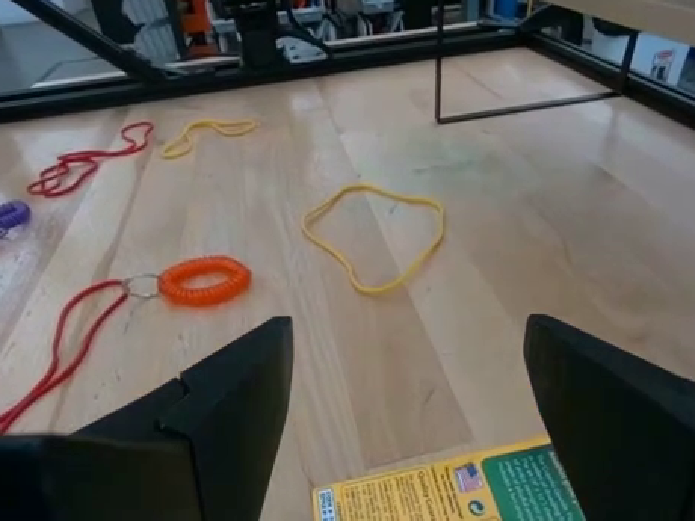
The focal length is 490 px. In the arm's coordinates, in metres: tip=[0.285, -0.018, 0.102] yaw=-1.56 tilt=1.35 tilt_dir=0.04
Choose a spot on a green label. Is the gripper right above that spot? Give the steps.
Green label: pixel (528, 480)
Where the gripper would land: below the picture
Gap right in the picture ≈ 0.041 m
Gap up in the picture ≈ 0.027 m
Picture right, in the arm's axes = (cos(yaw), sin(yaw)) = (cos(-1.56), sin(-1.56)) = (0.011, -1.000)
Picture up, in the arm's axes = (-sin(yaw), cos(yaw)) = (1.000, 0.011)
Move = gap right · picture right + gap up · picture up = 0.041 · (0.011, -1.000) + 0.027 · (1.000, 0.011) = (0.027, -0.041) m
Target = tip + move = (0.285, -0.018) + (0.027, -0.041) = (0.312, -0.059) m
Distance to move = √(0.027² + (-0.041)²) = 0.049 m
Lined up (within 0.02 m)? 0.049 ≥ 0.02, so no
